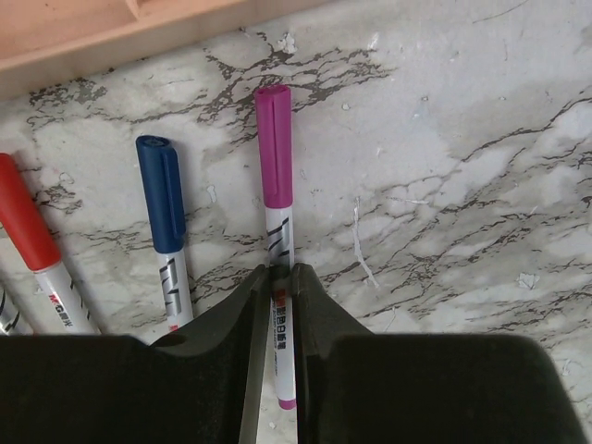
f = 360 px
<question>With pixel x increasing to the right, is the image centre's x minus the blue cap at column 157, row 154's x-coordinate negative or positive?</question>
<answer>positive</answer>
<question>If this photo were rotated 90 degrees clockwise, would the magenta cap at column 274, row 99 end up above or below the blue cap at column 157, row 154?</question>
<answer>below</answer>
